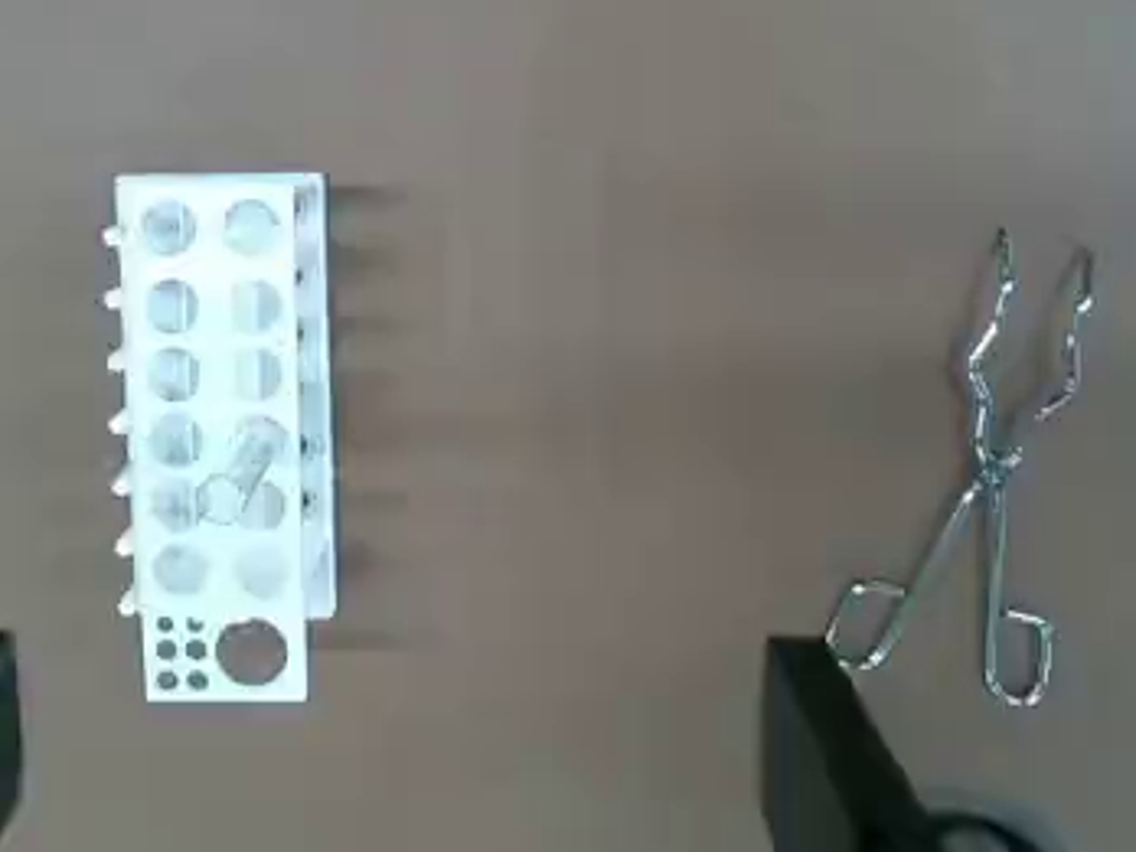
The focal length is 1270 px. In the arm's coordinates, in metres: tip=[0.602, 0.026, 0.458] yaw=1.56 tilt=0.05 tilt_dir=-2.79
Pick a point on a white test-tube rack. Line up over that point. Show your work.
White test-tube rack: at (223, 432)
Going straight down, the gripper lands at: (483, 275)
Offset right in the image: about -0.106 m
Offset up in the image: about -0.056 m
Image right, in the arm's axes = (cos(yaw), sin(yaw)) = (cos(1.56), sin(1.56)) = (0.011, 1.000)
Image up, in the arm's axes = (-sin(yaw), cos(yaw)) = (-1.000, 0.011)
Move = offset right * image right + offset up * image up = -0.106 * (0.011, 1.000) + (-0.056) * (-1.000, 0.011) = (0.055, -0.107) m
Target = tip + move = (0.602, 0.026) + (0.055, -0.107) = (0.657, -0.081) m
Length of the move = sqrt(0.055^2 + (-0.107)^2) = 0.120 m
Lined up to begin with (within 0.02 m)? 0.120 >= 0.02, so no
